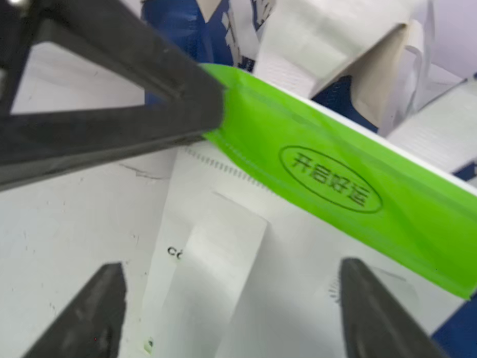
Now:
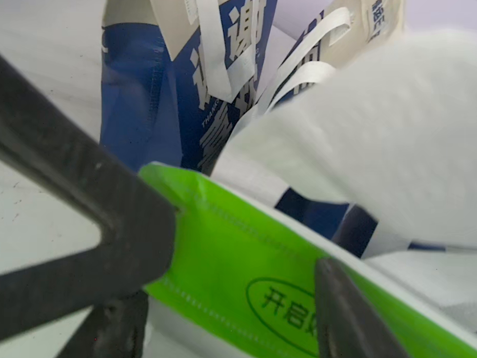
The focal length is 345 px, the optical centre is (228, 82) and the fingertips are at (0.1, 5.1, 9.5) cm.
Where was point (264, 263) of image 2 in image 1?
[293, 134]
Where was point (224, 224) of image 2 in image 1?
[260, 104]
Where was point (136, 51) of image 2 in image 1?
[172, 22]
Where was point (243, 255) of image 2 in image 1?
[275, 128]
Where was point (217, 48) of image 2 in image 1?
[245, 10]
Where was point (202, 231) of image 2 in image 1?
[243, 108]
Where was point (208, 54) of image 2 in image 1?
[237, 16]
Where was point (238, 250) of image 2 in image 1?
[272, 124]
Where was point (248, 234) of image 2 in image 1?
[279, 113]
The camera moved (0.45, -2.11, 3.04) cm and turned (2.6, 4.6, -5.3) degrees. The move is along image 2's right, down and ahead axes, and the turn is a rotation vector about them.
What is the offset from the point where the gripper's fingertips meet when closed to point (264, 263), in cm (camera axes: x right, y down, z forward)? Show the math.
Match in image 1: (293, 134)
Lens distortion: small
Without the rotation = (293, 134) rotated by (-2.6, -4.6, 5.3) degrees = (259, 154)
Parallax in y = 154 - 263 = -109 px
Pixels from centre = 154 - 82 = 72 px
Depth = (focal length · move down - pixels from centre · move ahead) / parallax = (345 · (-2.11) - 72 · 3.04) / (-109) = (-727.95 - 218.88) / (-109) = -946.83 / (-109) = 8.7 cm
Right of the camera ≈ 0.9 cm
Down from the camera ≈ 4.2 cm
Offset = (right, down, depth) - fingertips = (0.9, 4.2, 8.7) - (0.1, 5.1, 9.5) = (0.8, -0.9, -0.8) cm
Would the fingertips close on that exact spot? maybe
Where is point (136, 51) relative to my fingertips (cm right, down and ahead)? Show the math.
Match in image 1: (172, 22)
Lens distortion: small, but non-square pixels can throw off triangulation
Depth ≈ 30.9 cm
Right of the camera ≈ -8.2 cm
Down from the camera ≈ -2.6 cm
Offset = (right, down, depth) - fingertips = (-8.2, -2.6, 30.9) - (0.1, 5.1, 9.5) = (-8.3, -7.7, 21.4) cm
Would the fingertips close on that exact spot? no
